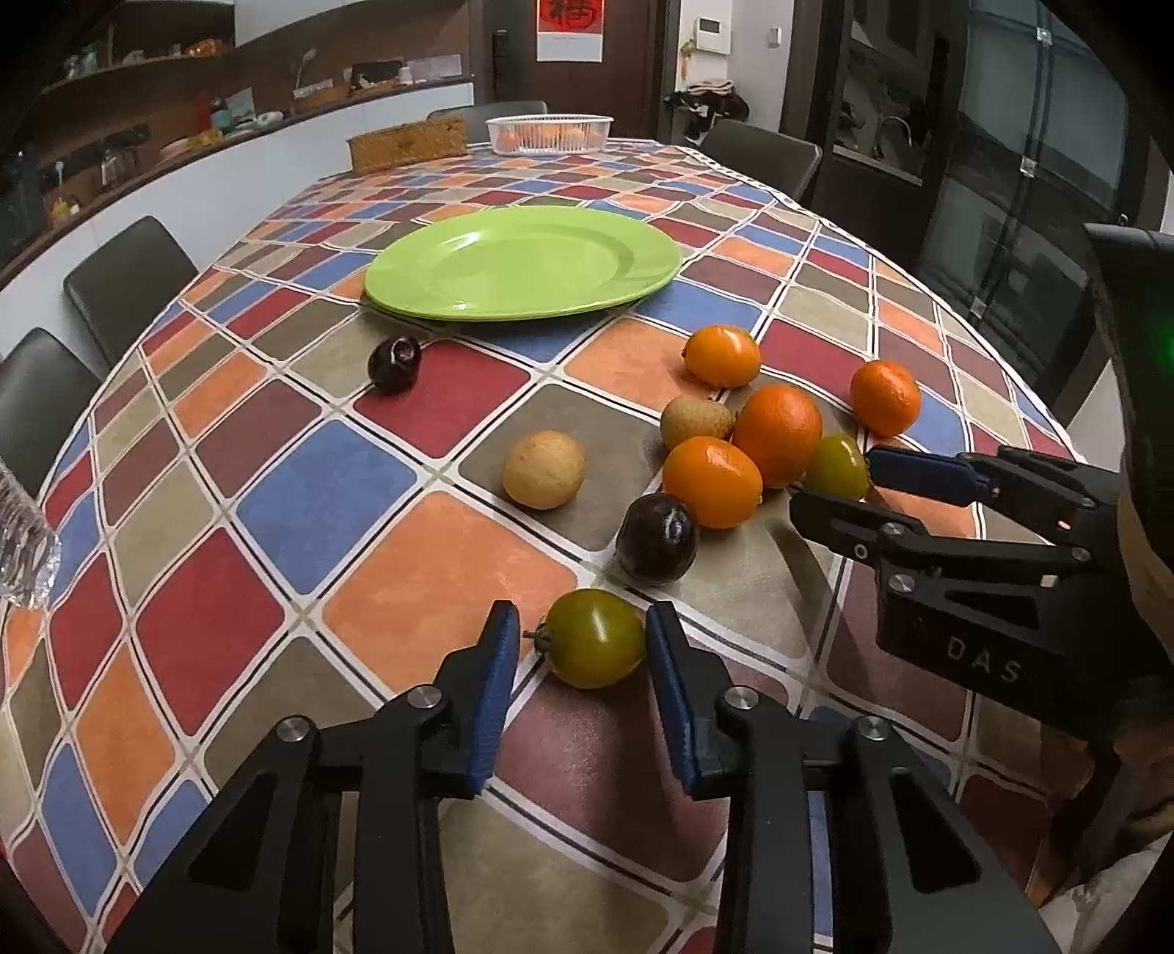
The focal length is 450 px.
1. 5.3 centimetres wide hole, the dark plum-coloured fruit @ column 658, row 538 pass or not
1. No 2. Yes
2
2. Could you tell me how far apart the dark plum-coloured fruit @ column 658, row 538 and the white basket @ column 556, row 133 really are?
1. 87.2 centimetres 2. 44.9 centimetres
1
3. Which of the dark plum-coloured fruit @ column 658, row 538 and the green plate @ column 519, row 260 is at the greater distance from the camera?
1. the dark plum-coloured fruit 2. the green plate
2
4. At what distance from the camera does the brown woven box @ column 409, row 144 appear?
1. 37.6 centimetres 2. 67.1 centimetres
2
